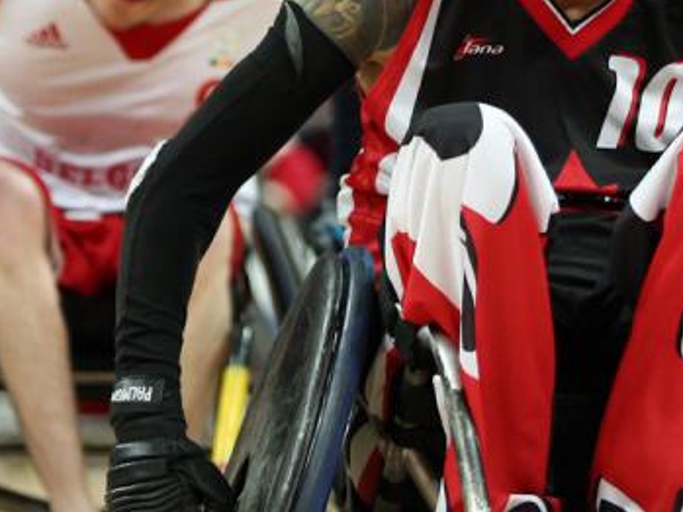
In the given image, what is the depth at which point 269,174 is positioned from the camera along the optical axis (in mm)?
17044

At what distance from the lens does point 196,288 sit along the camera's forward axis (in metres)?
10.1

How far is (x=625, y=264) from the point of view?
676 cm

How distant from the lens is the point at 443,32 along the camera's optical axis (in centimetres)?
728

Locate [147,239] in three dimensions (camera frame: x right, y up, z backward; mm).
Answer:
(-251, 22, -7138)

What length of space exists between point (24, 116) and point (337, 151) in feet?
3.21

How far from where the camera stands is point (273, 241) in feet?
33.2

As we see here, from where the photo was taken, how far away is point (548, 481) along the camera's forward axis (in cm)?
702

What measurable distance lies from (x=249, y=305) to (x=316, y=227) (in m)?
0.44

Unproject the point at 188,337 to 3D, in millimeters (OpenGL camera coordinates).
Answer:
(-281, -150, -10155)

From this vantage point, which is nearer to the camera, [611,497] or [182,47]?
[611,497]

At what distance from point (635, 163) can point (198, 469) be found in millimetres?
736

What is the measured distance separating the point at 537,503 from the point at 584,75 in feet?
2.70

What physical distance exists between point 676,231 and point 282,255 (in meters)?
3.52

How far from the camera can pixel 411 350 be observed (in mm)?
6941

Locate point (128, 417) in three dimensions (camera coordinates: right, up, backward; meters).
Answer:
(-0.27, -0.21, -7.02)

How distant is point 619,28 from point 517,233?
829 mm

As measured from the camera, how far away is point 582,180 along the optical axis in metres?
7.18

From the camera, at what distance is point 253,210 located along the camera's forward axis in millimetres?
10420

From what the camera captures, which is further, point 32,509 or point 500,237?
point 32,509
